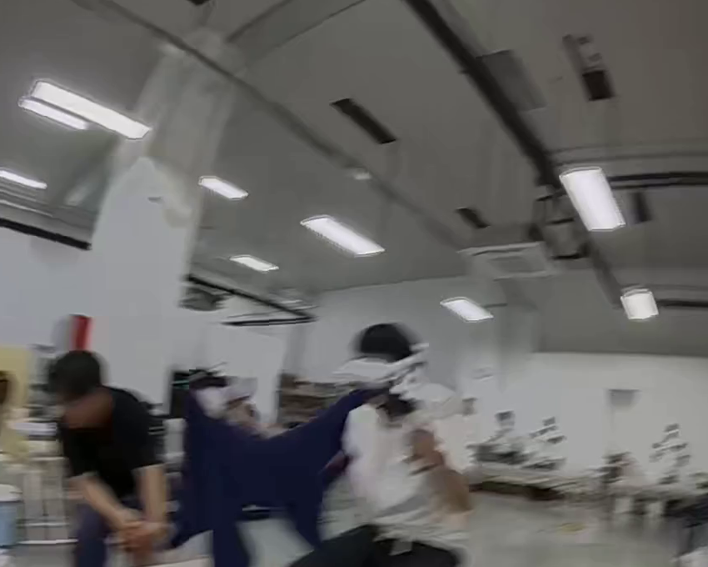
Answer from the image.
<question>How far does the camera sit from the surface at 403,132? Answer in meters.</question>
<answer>Approximately 7.14 meters</answer>
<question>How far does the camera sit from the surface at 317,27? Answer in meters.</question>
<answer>Approximately 5.32 meters</answer>
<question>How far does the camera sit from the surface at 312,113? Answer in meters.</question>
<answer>Approximately 7.05 meters</answer>
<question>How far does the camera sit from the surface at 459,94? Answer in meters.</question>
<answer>Approximately 6.06 meters</answer>
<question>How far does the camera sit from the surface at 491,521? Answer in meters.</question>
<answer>Approximately 4.81 meters</answer>
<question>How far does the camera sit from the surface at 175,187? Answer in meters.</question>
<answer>Approximately 5.02 meters</answer>
